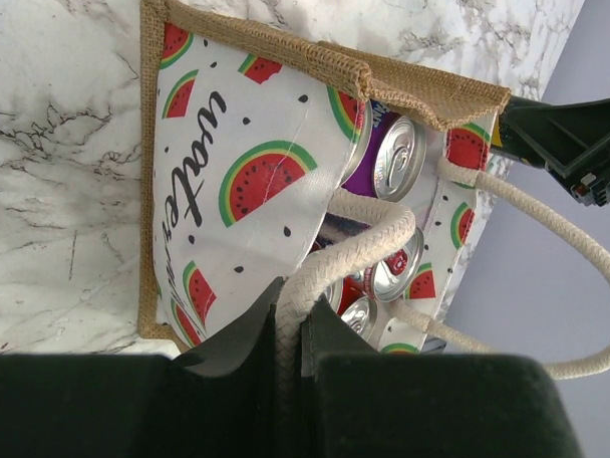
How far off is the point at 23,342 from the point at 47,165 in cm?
10.9

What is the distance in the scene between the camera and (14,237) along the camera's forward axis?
8.29 inches

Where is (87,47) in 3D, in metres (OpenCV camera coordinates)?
(-0.111, -0.093, 0.203)

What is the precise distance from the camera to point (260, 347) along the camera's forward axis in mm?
83

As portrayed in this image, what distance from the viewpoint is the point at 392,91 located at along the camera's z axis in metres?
0.144

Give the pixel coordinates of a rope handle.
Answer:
[339, 261]

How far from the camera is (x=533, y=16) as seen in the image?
1.833ft

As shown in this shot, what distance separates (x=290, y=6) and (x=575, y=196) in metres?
0.278

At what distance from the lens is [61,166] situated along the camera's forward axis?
0.214 m

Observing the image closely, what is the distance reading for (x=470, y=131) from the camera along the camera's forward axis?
0.224 m

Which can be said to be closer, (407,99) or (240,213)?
(407,99)

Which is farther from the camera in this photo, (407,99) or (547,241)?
(547,241)

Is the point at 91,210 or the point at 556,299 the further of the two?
the point at 556,299

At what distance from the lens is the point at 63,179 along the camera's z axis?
0.711ft

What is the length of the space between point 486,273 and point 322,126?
28.56 inches

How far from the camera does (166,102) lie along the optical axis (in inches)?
8.35

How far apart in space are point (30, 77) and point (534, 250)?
2.558ft

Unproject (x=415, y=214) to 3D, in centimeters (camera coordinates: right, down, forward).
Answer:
(8.0, -1.0, 28.2)
